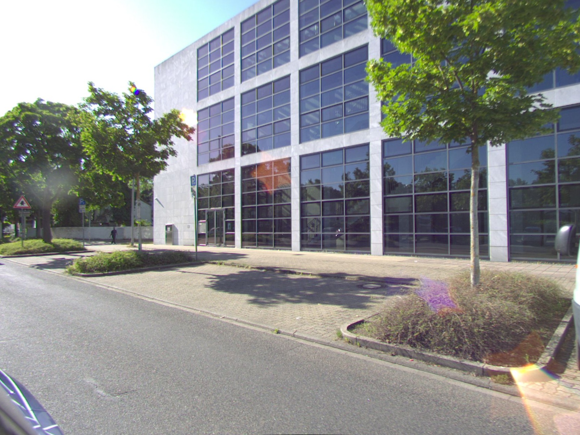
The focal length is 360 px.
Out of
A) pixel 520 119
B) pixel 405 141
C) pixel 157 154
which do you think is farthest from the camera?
pixel 157 154

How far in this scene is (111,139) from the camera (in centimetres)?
1459

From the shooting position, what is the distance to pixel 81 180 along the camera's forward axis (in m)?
24.9

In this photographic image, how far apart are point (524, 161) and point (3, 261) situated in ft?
81.3

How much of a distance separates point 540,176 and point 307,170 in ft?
42.6

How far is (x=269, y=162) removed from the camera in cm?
2203

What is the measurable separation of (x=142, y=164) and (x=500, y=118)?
1215cm

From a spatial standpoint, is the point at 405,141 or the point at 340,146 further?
the point at 340,146

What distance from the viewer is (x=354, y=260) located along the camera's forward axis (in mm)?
15331

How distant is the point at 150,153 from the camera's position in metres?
13.1

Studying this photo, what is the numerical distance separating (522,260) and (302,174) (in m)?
11.6

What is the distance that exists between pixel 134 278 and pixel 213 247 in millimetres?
14239

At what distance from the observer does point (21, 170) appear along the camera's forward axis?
20.0 m

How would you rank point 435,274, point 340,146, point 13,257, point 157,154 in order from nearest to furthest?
point 435,274, point 157,154, point 340,146, point 13,257

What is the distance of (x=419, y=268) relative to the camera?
11911 mm

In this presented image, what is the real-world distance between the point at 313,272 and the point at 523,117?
23.3 ft

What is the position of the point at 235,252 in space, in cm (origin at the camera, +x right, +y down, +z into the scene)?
(-327, 206, 2203)

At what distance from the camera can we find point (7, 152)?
2222cm

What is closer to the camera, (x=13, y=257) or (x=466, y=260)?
(x=466, y=260)

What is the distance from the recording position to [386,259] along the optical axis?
15155 millimetres

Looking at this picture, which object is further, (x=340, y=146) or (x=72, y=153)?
(x=72, y=153)

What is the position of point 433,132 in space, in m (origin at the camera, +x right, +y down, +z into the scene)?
(2.50, -1.44, 6.16)

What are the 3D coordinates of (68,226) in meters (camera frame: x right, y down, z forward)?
(-29.87, 1.14, 50.50)
